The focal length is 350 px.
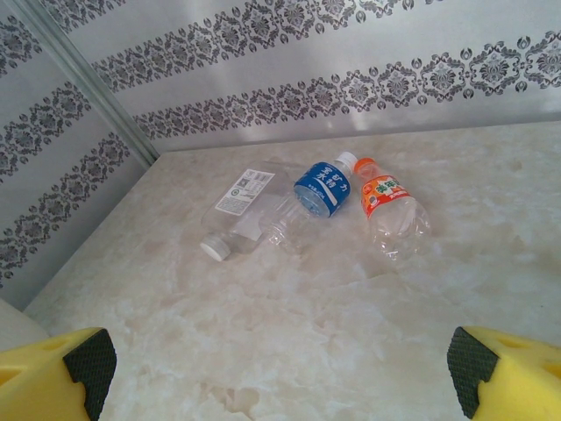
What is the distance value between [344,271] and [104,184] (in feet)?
2.124

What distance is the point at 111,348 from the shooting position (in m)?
0.094

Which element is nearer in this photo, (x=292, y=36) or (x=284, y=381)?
(x=284, y=381)

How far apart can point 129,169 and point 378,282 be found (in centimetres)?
70.4

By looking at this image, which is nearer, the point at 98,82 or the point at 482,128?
the point at 482,128

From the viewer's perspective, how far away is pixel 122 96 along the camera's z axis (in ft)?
2.523

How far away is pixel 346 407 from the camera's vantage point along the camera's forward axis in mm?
301

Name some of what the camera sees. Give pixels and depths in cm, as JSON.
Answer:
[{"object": "orange-capped bottle", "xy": [392, 215], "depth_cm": 36.0}, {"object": "blue-labelled bottle", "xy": [317, 189], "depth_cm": 43.1}, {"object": "white-labelled bottle", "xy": [244, 210], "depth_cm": 47.1}]

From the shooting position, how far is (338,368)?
327mm

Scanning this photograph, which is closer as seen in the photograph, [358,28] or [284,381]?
[284,381]

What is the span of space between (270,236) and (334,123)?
24.2 centimetres

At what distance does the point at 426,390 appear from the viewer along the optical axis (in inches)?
11.26

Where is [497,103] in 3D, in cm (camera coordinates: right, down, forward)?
(29.0, -14.9, 45.7)

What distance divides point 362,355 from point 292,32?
1.446 ft

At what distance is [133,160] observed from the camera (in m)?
0.863

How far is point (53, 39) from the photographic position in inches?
26.91

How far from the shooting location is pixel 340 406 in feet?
0.997

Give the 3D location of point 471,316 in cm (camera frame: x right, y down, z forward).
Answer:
(17.3, 9.3, 31.1)
